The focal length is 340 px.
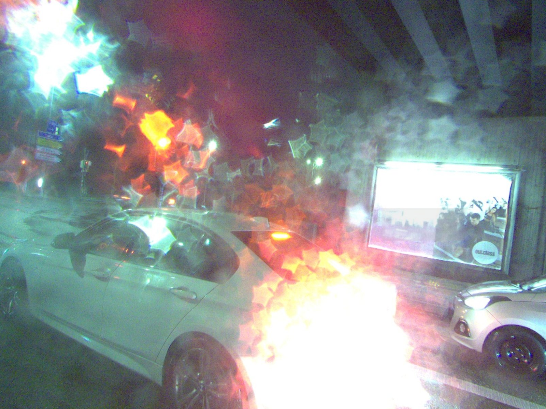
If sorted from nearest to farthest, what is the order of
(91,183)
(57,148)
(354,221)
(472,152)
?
(472,152)
(354,221)
(57,148)
(91,183)

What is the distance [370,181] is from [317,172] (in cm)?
2417

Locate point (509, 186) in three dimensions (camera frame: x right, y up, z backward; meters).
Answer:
(6.38, 0.45, -9.07)

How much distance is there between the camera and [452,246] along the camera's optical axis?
964 centimetres

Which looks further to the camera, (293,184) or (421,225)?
(293,184)

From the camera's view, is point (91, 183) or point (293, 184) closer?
point (293, 184)

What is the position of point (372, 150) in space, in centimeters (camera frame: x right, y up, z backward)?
(324, 170, -1106)

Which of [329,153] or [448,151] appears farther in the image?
[329,153]

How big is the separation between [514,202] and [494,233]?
92 centimetres

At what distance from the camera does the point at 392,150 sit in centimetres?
1076

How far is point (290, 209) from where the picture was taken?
16183 millimetres

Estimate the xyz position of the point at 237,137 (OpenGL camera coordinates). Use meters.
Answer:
(-3.00, 5.49, -28.79)

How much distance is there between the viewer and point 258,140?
2889 centimetres

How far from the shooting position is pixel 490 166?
8.86 meters

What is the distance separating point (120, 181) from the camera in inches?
1971

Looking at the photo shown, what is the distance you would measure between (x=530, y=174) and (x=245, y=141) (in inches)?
908

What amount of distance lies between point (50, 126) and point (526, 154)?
2804cm

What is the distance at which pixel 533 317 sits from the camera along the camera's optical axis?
384 centimetres

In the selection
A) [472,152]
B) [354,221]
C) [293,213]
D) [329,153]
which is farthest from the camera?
[329,153]

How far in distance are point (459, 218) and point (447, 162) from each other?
162 cm

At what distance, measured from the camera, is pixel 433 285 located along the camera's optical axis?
9.50m

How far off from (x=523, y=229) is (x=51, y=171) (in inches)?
2143

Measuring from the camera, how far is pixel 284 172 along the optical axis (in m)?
38.3
